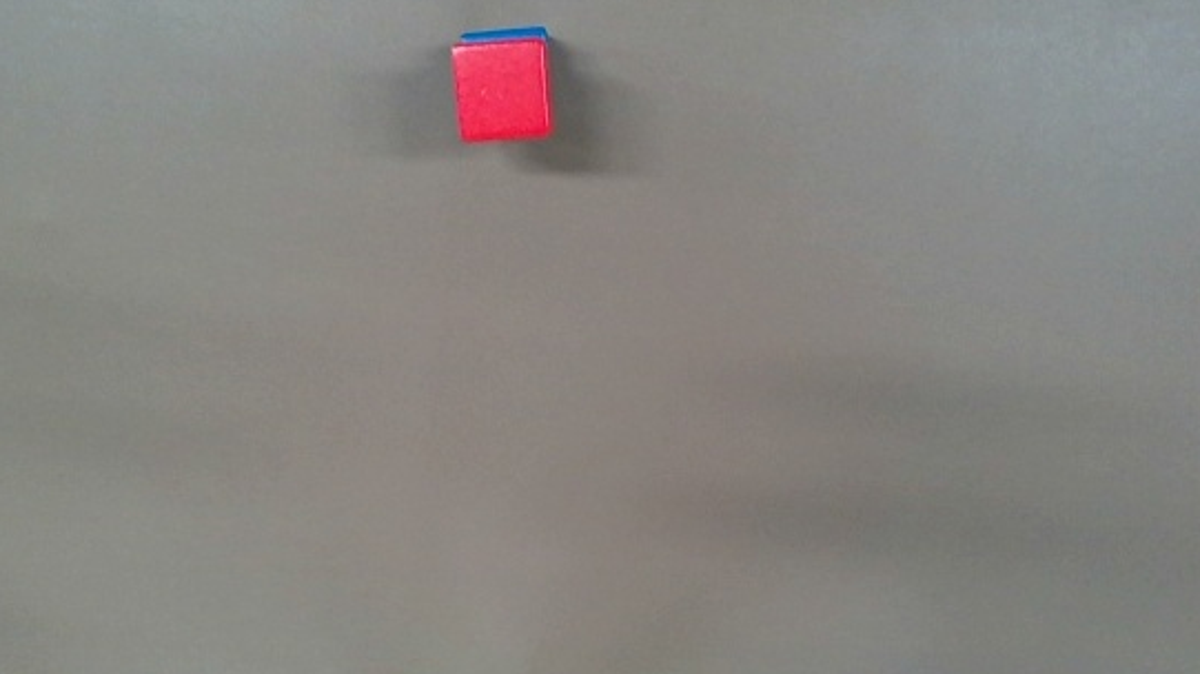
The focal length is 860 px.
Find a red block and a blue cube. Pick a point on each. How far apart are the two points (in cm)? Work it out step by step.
Red block: at (502, 89), depth ≈ 45.9 cm
Blue cube: at (502, 34), depth ≈ 48.4 cm
Gap across the image ≈ 4.1 cm
Depth gap = 48.4 − 45.9 = 2.5 cm
Straight-line distance = √(gap across the image² + depth gap²) = √(4.1² + 2.5²) = 4.8 cm
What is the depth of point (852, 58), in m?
0.530
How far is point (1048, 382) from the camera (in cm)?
59.4
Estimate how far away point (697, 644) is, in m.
0.670
